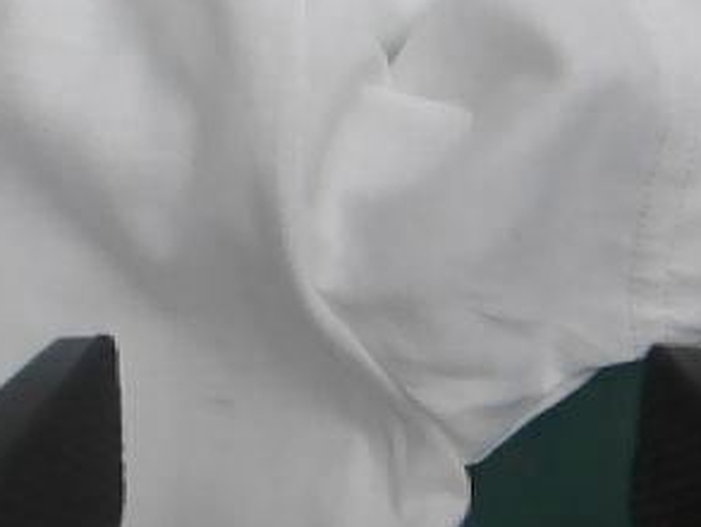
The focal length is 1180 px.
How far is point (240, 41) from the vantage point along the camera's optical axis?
0.789ft

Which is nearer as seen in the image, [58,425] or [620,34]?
[58,425]

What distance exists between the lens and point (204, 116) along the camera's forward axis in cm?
24.6

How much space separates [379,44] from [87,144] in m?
0.067

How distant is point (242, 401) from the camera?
251 millimetres

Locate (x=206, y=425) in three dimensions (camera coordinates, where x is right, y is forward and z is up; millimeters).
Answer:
(-30, 253, -33)

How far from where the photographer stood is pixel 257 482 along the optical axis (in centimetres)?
25.2

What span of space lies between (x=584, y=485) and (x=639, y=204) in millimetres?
62

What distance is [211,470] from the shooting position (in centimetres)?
25.3

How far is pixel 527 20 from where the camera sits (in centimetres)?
22.4

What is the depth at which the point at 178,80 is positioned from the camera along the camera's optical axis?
0.807 feet

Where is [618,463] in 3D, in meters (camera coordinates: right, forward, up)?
(0.055, 0.251, -0.041)

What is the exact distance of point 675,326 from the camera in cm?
23.8

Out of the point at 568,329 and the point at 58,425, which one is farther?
the point at 568,329

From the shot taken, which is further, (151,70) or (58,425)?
(151,70)

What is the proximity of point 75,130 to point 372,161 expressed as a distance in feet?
0.212
